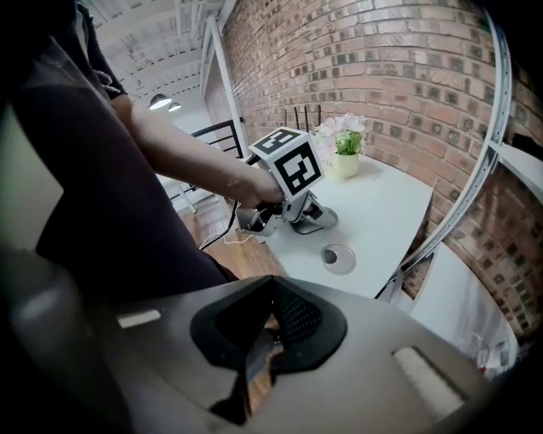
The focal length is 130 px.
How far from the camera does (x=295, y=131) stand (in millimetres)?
144

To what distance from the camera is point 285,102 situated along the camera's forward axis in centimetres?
77.1

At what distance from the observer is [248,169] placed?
16.9cm

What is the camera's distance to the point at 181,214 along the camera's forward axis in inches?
68.45

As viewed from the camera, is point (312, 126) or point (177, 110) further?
point (177, 110)

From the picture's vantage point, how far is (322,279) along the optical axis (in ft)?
0.628

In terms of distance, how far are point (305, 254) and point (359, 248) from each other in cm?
10.7

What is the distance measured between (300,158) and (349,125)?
290mm

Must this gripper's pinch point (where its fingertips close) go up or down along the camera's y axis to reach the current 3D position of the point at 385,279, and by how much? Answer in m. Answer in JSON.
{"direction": "down", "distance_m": 0.060}

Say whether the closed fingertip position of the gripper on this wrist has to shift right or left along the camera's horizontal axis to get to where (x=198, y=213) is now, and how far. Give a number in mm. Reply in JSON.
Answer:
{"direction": "left", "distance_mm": 1077}

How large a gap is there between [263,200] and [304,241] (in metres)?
0.125

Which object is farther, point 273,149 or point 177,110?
point 177,110

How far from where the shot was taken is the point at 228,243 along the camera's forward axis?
3.974 feet

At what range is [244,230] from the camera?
0.644ft

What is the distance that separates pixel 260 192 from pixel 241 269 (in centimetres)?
99.6

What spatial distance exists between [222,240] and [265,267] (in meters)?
0.554

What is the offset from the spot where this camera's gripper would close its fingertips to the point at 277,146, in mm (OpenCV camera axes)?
(9, -131, 33)

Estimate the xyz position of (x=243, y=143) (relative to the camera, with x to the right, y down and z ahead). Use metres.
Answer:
(-0.455, -1.024, 1.727)

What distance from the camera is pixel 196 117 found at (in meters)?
3.557

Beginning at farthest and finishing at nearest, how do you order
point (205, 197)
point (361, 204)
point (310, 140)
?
point (205, 197), point (361, 204), point (310, 140)

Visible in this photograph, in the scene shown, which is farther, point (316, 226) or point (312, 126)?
point (312, 126)

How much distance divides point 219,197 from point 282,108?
89.2 cm

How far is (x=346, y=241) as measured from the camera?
0.764 feet

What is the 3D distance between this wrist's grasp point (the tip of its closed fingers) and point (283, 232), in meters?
0.172

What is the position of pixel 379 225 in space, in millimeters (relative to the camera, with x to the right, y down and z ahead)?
(234, 29, 239)

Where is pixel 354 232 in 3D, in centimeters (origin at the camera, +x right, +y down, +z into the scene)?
(16.6, 4.1, 24.3)

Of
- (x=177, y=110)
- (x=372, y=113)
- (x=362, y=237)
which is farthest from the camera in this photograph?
(x=177, y=110)
